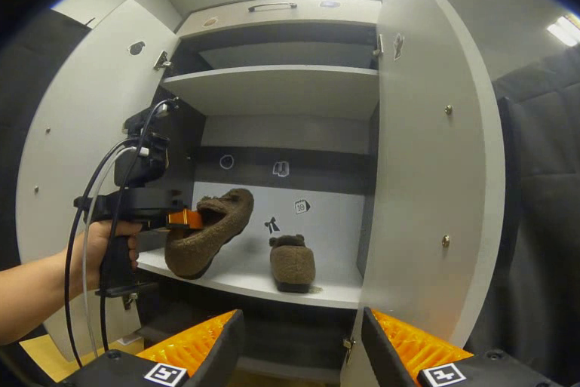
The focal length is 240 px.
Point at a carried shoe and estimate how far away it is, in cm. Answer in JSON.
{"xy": [206, 234], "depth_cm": 35.4}
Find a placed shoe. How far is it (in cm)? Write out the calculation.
Pixel: (292, 263)
Edges: (270, 264), (314, 264)
Size in pixels = 314 - 270 = 44 px
Real size ≈ 7.6 cm
Distance from the camera = focal length · real size / size in pixels = 240 · 7.6 / 44 = 41.5 cm
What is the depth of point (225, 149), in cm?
66.4
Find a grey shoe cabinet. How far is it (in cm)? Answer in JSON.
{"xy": [274, 91], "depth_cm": 48.3}
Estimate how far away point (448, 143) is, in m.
0.131
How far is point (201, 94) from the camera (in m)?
0.489
